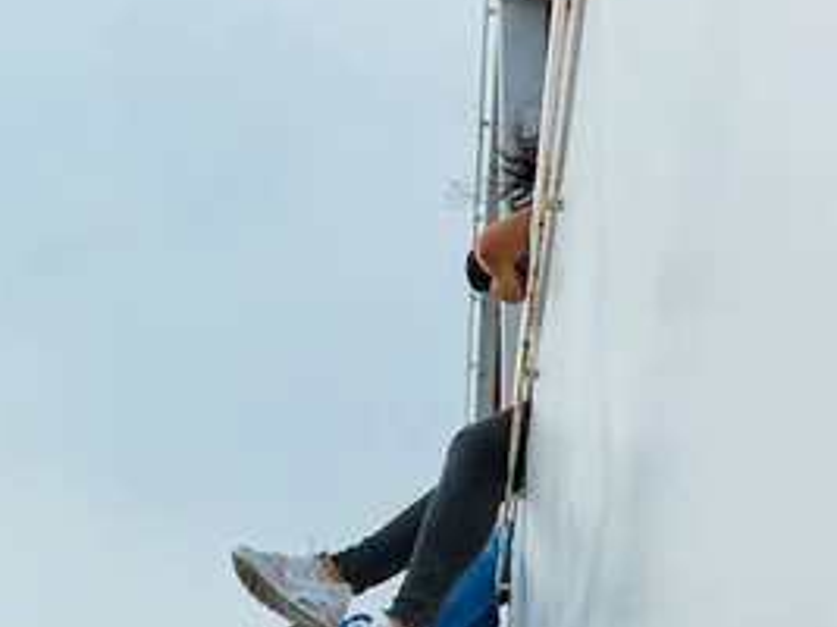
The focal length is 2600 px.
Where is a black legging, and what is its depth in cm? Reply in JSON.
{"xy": [440, 521], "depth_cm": 465.4}
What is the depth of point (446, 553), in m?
4.64
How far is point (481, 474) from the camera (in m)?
4.77
